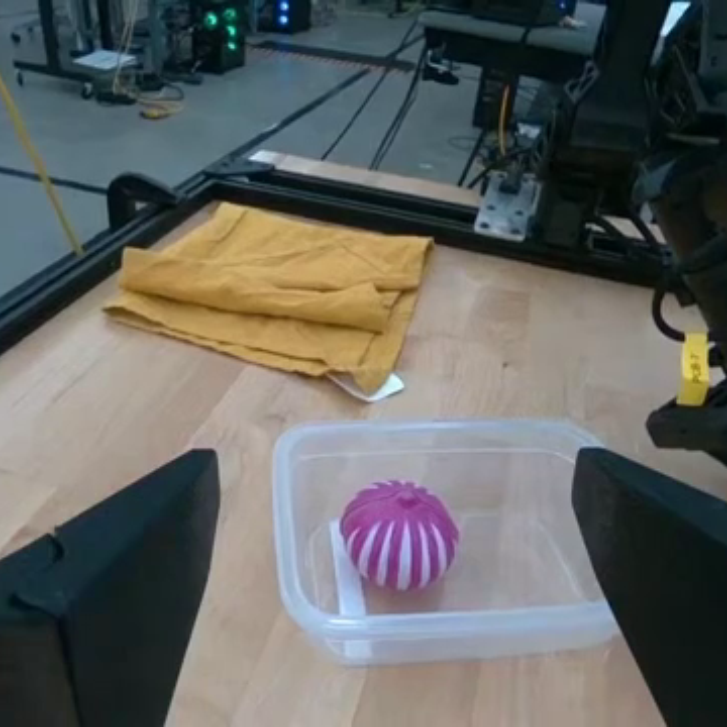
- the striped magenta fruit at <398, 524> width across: 5 cm
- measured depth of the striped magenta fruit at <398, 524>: 30 cm
